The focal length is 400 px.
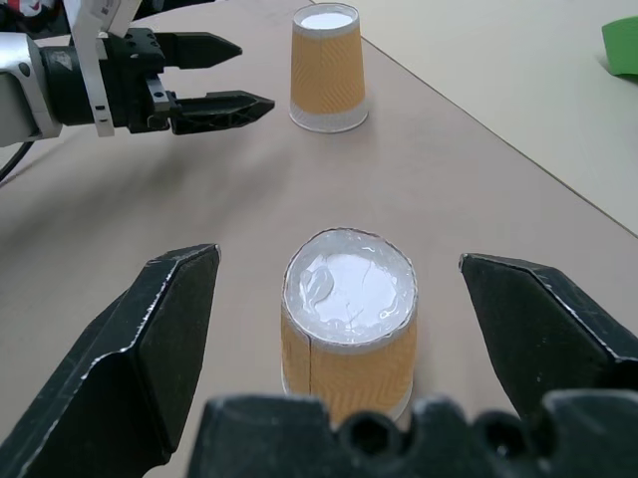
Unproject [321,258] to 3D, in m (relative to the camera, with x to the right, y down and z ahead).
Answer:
(0.003, 0.008, 0.157)

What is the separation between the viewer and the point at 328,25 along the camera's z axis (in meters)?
0.30

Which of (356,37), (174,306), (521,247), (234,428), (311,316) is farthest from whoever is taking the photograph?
(356,37)

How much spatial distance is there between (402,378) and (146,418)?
12.0 cm

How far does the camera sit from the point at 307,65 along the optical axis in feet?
1.02

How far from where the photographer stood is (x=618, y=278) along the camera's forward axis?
0.776 feet

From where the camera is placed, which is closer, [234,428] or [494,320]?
[234,428]

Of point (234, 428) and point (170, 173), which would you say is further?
point (170, 173)

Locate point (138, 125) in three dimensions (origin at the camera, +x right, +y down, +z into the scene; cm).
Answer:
(-12.3, -7.9, 27.4)

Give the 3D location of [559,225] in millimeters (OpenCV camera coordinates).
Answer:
(168, -9, 266)

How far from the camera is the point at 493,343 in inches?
3.56

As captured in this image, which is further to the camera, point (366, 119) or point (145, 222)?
point (366, 119)

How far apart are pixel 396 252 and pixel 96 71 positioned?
0.22 meters

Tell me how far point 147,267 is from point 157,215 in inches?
8.90

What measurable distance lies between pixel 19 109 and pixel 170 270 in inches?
9.51

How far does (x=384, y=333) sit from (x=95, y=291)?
194 millimetres

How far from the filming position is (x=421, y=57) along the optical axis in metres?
0.43

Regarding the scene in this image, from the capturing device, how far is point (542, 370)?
72mm

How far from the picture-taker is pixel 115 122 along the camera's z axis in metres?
0.27

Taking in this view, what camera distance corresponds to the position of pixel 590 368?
0.06m

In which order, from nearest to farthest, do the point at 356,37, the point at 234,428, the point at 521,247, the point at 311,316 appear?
the point at 234,428 < the point at 311,316 < the point at 521,247 < the point at 356,37

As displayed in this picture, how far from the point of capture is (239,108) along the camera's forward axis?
0.27 meters

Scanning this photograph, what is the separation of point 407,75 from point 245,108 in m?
0.21
